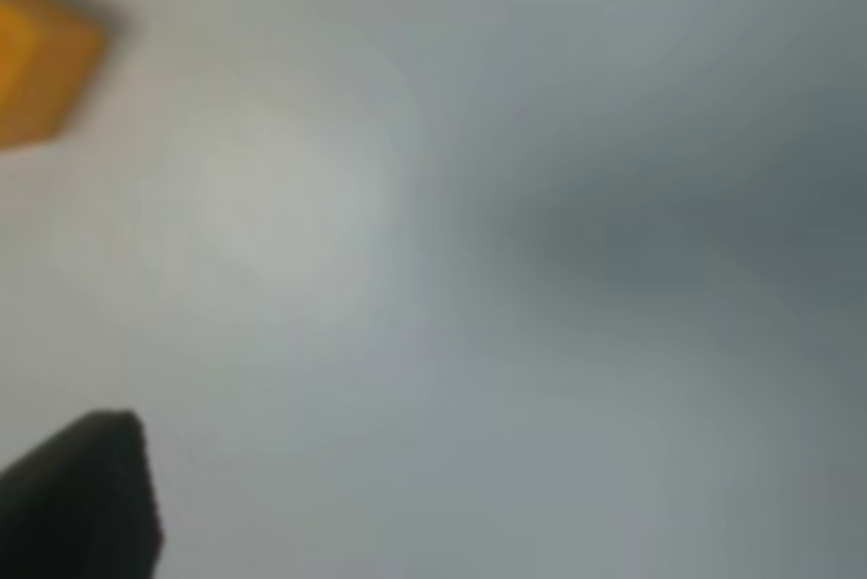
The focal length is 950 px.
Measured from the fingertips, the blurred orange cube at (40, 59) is 19.8cm away.
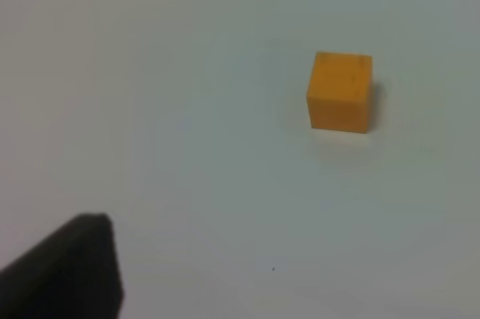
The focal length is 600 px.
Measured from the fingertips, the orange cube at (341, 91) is 27.1cm away.
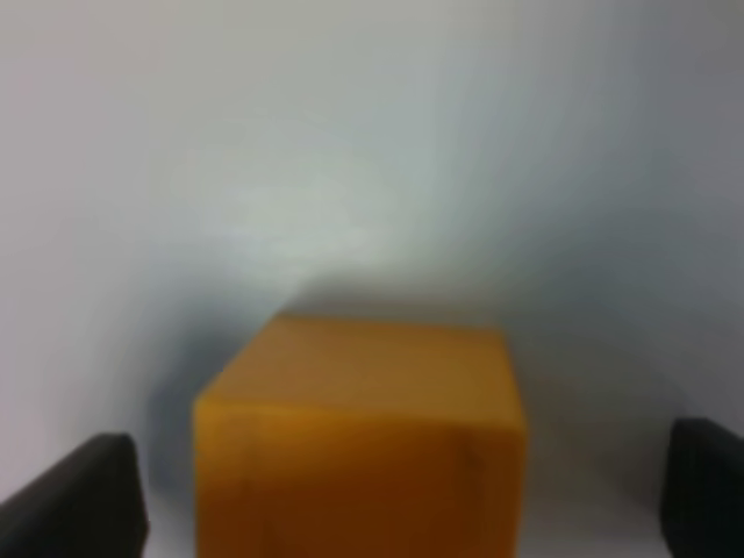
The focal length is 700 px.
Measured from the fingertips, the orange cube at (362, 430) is 3.6cm away.
